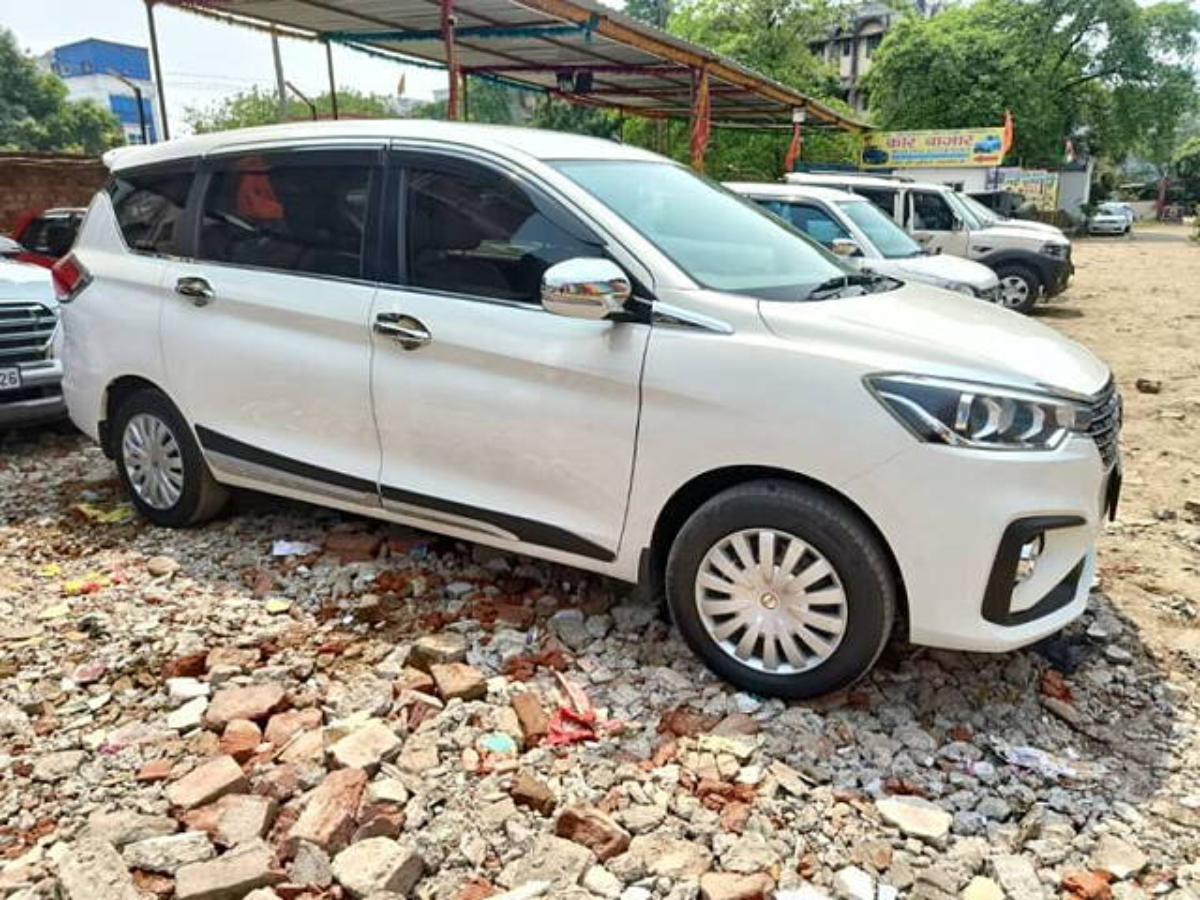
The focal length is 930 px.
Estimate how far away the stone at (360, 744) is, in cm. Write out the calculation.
Opposite edges: (336, 765), (392, 728)
True size: about 20.2 cm
Apparent size = sqrt((392 - 336)^2 + (765 - 728)^2) = 67 px
Distance = focal length * true size / apparent size = 930 * 20.2 / 67 = 280.4 cm
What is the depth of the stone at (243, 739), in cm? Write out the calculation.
Opposite edges: (219, 740), (261, 740)
True size: about 13.1 cm
Apparent size = 261 - 219 = 42 px
Distance = focal length * true size / apparent size = 930 * 13.1 / 42 = 290.1 cm
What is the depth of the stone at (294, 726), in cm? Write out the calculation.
Opposite edges: (264, 740), (318, 709)
True size: about 19.7 cm
Apparent size = sqrt((318 - 264)^2 + (740 - 709)^2) = 62 px
Distance = focal length * true size / apparent size = 930 * 19.7 / 62 = 295.5 cm
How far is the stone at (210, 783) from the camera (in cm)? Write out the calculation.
Opposite edges: (168, 801), (240, 765)
True size: about 22.6 cm
Apparent size = sqrt((240 - 168)^2 + (801 - 765)^2) = 80 px
Distance = focal length * true size / apparent size = 930 * 22.6 / 80 = 262.7 cm
